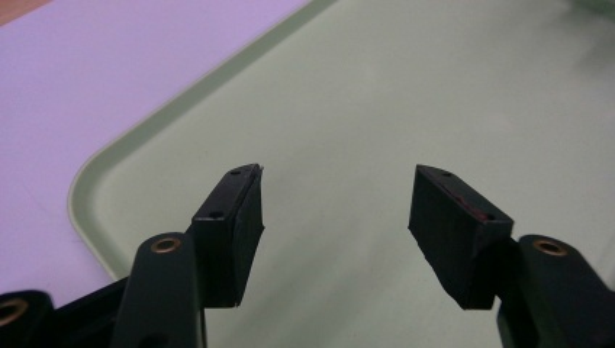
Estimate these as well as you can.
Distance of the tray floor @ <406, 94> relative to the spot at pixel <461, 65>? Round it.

It's about 6 centimeters.

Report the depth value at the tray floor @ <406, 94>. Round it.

Maybe 27 centimeters.

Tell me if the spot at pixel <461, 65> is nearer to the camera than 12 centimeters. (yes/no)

No

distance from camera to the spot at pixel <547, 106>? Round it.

It's 26 centimeters away.

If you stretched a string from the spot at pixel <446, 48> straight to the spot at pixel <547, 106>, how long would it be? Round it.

~10 centimeters

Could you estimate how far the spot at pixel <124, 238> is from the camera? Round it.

I'd say 21 centimeters.

